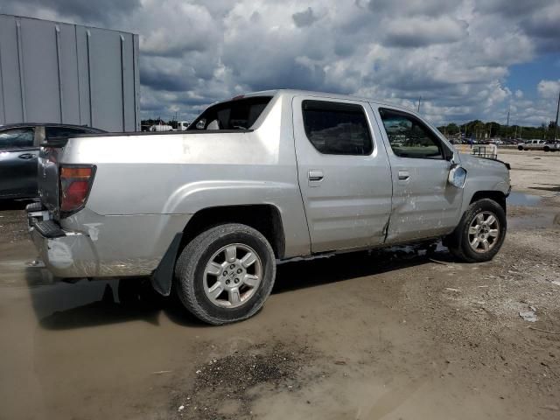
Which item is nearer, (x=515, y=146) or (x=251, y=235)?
(x=251, y=235)

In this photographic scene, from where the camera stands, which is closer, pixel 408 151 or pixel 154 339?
pixel 154 339

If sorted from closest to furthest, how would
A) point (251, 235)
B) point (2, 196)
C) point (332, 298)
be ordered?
point (251, 235) < point (332, 298) < point (2, 196)

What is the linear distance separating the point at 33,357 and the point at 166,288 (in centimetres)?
98

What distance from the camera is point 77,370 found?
2947 millimetres

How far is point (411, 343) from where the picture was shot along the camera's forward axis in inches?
134

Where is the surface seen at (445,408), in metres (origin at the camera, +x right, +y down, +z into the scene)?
(0.95, 1.13, 2.61)

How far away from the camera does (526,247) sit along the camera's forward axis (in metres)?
6.37

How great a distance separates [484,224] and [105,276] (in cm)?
429

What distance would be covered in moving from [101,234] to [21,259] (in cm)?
299

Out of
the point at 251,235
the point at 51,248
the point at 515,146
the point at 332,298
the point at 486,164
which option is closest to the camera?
the point at 51,248

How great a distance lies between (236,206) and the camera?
11.9 ft

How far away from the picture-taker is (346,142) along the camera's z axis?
4.18 metres

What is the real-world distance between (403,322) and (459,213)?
1.91 m

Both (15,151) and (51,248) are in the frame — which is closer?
(51,248)

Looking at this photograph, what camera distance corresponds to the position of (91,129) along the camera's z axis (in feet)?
28.9

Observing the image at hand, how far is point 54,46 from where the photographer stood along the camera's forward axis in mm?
10375

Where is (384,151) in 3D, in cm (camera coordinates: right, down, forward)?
(100, -56, 438)

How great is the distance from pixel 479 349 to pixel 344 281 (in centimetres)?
176

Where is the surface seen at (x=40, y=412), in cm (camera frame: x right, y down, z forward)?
(-131, 111, 251)

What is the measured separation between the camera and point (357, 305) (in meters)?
4.16

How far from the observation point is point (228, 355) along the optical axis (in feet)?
10.4

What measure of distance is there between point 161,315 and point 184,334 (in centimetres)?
47
